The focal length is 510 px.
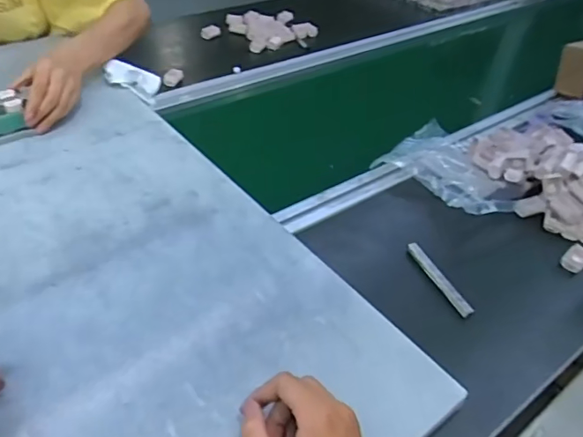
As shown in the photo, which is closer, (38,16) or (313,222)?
(313,222)

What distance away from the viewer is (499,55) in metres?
1.554

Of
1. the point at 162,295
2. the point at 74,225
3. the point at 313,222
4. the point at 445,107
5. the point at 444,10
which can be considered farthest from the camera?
the point at 445,107

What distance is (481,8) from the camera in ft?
4.455

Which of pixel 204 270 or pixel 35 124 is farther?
pixel 35 124

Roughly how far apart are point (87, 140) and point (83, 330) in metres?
0.325

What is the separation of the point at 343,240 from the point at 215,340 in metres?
0.252

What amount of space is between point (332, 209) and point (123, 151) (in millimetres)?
294

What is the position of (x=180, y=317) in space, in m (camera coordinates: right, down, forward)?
(-0.109, 0.097, 0.492)

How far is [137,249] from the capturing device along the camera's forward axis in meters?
0.549

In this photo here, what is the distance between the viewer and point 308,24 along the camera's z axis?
111.4 cm

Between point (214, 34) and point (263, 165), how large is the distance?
29.8cm

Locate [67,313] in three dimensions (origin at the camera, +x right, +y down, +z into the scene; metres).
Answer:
(-0.216, 0.091, 0.480)

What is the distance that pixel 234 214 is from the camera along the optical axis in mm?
606

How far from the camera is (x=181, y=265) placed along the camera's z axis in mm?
539

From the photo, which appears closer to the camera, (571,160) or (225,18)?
(571,160)

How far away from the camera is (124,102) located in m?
0.787

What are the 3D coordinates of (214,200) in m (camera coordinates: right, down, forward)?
(-0.094, -0.022, 0.616)

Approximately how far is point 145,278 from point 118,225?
3.39 inches

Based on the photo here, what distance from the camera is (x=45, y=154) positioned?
65.6 cm

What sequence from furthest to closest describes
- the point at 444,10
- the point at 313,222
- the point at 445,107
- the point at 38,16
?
the point at 445,107
the point at 444,10
the point at 38,16
the point at 313,222

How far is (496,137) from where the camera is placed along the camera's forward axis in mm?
814

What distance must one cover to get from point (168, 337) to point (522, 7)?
53.67 inches
